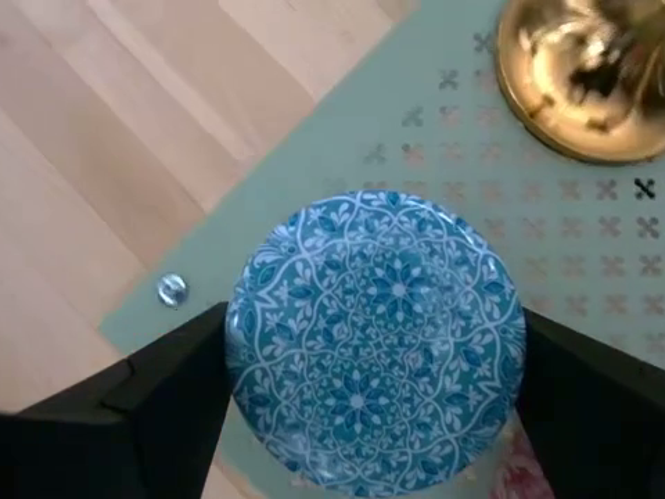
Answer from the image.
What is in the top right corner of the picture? A shiny, round metal object
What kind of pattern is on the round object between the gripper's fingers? It has a pale floral pattern of flowers, leaves and curling vines on a blue background.
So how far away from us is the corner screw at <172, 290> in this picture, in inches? 4.8
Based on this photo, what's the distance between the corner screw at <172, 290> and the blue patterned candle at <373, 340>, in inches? 2.5
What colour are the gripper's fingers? Black
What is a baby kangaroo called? A joey
